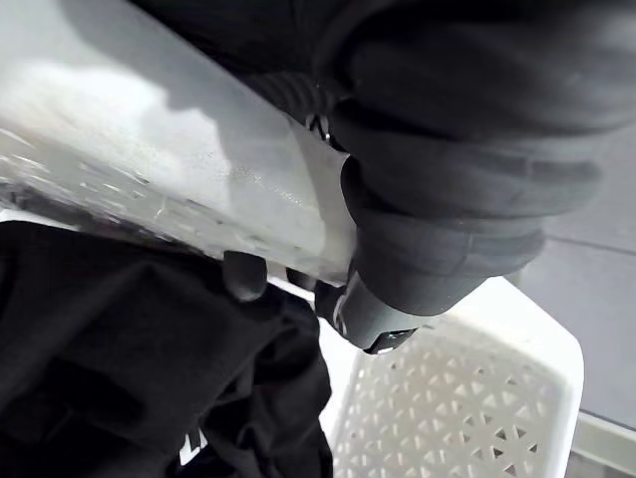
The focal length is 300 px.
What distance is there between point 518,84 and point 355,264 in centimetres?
4.9

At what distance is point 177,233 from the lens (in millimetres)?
102

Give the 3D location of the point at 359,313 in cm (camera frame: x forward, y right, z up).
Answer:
(8.4, 1.2, -2.1)

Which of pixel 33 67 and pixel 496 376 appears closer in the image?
pixel 33 67

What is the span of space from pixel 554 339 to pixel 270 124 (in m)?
0.185

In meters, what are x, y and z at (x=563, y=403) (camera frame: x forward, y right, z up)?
(0.161, 0.136, -0.091)

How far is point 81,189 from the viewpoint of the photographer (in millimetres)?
87

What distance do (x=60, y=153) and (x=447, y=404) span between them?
23.8 centimetres

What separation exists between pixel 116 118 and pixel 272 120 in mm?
31

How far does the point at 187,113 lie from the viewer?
6.5 cm

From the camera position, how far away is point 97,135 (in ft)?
0.203

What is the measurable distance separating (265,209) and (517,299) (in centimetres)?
13.4

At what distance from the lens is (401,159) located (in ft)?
0.176

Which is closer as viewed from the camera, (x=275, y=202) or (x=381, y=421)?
(x=275, y=202)

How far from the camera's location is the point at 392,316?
7.9cm

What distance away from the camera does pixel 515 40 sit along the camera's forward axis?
0.038 meters

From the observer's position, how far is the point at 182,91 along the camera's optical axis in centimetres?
6.4

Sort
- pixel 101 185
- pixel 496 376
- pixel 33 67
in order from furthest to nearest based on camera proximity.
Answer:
1. pixel 496 376
2. pixel 101 185
3. pixel 33 67

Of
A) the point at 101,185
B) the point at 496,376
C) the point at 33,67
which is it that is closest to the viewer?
the point at 33,67

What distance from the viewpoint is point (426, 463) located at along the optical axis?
0.661ft

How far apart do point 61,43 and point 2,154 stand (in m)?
0.041

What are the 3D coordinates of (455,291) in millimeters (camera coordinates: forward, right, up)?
(72, 33, -13)

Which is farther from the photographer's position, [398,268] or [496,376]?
[496,376]
